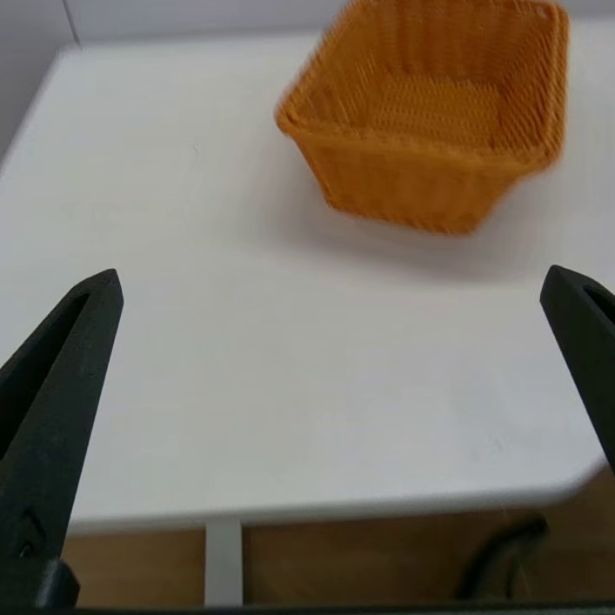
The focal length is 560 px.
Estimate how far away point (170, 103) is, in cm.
57.3
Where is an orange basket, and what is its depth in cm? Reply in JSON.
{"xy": [419, 116], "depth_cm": 54.3}
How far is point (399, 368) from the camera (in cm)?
35.7
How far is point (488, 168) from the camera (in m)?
0.35
